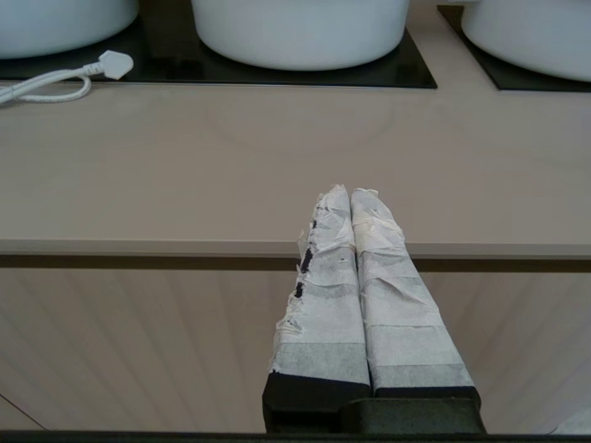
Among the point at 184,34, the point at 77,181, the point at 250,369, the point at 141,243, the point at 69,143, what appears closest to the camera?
the point at 141,243

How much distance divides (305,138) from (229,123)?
0.284 ft

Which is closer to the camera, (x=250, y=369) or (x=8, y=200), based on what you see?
(x=8, y=200)

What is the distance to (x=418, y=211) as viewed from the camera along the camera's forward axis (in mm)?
349

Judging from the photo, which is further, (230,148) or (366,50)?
(366,50)

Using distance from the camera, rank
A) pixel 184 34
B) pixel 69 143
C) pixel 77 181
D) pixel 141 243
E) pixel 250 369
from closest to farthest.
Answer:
pixel 141 243 → pixel 77 181 → pixel 69 143 → pixel 250 369 → pixel 184 34

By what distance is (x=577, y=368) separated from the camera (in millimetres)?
460

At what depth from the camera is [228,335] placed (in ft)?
1.366

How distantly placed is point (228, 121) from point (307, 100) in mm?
100

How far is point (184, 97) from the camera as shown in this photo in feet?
1.591

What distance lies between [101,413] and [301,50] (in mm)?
559

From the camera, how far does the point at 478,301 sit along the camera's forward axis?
14.54 inches

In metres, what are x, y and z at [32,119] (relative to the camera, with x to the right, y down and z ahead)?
(-0.286, -0.111, 0.454)

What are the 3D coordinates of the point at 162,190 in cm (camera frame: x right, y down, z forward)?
(-11.9, -2.8, 37.0)

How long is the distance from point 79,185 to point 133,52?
278 millimetres

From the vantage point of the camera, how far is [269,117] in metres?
0.455

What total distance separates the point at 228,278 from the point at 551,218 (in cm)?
28.7

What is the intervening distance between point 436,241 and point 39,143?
1.313 ft

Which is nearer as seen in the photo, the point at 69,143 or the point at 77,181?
the point at 77,181

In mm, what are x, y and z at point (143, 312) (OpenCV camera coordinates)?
(-145, 87, 392)

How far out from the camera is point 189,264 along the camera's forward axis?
1.129ft

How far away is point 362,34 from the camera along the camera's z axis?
19.68 inches

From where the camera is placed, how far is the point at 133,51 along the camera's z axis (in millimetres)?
569
